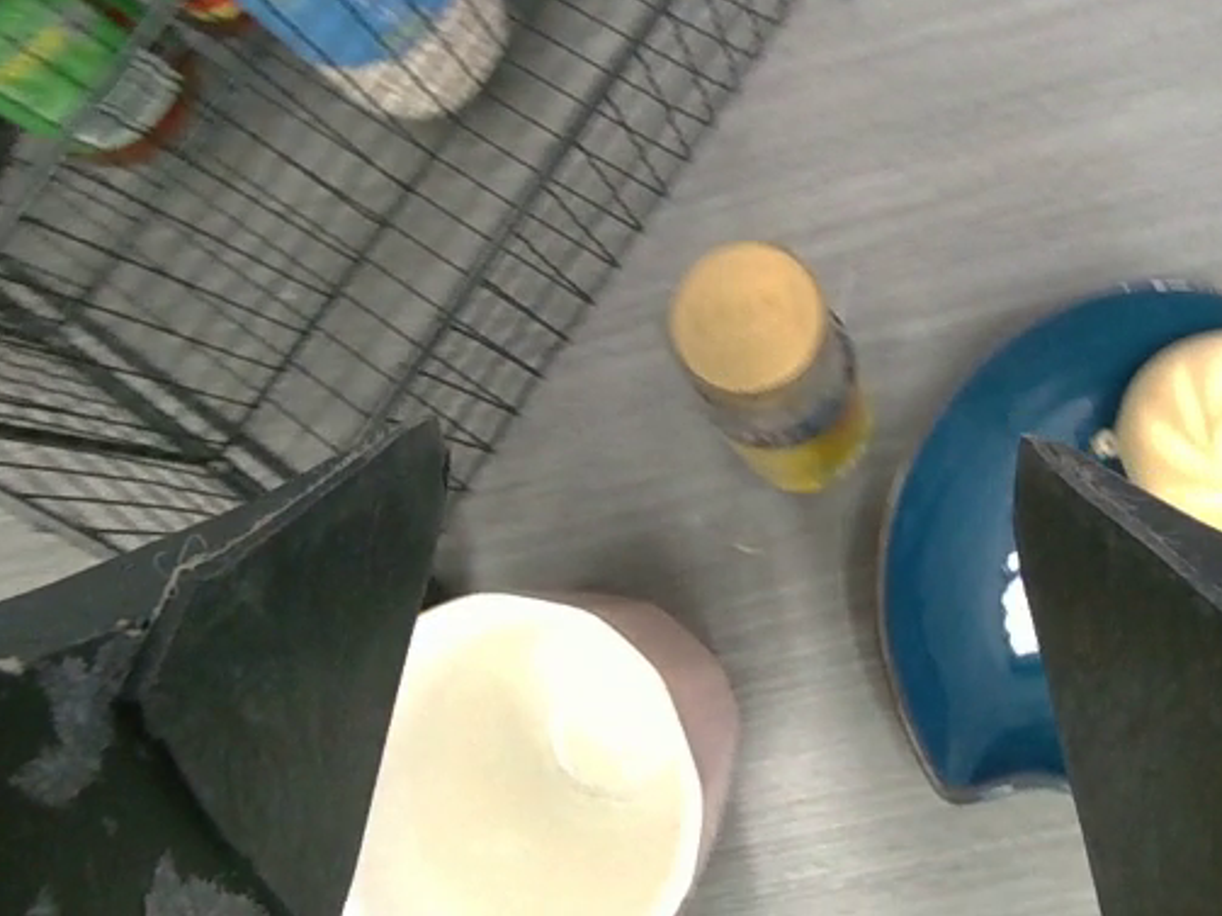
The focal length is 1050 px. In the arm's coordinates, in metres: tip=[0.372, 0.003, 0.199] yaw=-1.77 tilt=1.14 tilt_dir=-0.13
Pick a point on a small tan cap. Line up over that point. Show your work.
Small tan cap: pixel (749, 314)
Spot straight below the gripper: (820, 546)
Gap right in the image ≈ -0.001 m
Gap up in the image ≈ 0.031 m
Image right, in the arm's axes = (cos(yaw), sin(yaw)) = (cos(-1.77), sin(-1.77)) = (-0.198, -0.980)
Image up, in the arm's axes = (-sin(yaw), cos(yaw)) = (0.980, -0.198)
Move = gap right × image right + gap up × image up = -0.001 × (-0.198, -0.980) + 0.031 × (0.980, -0.198) = (0.031, -0.005) m
New position = tip + move = (0.372, 0.003) + (0.031, -0.005) = (0.403, -0.002) m
Length of the move = √(0.031² + (-0.005)²) = 0.031 m
Already lined up (within 0.02 m)? 0.031 ≥ 0.02, so no
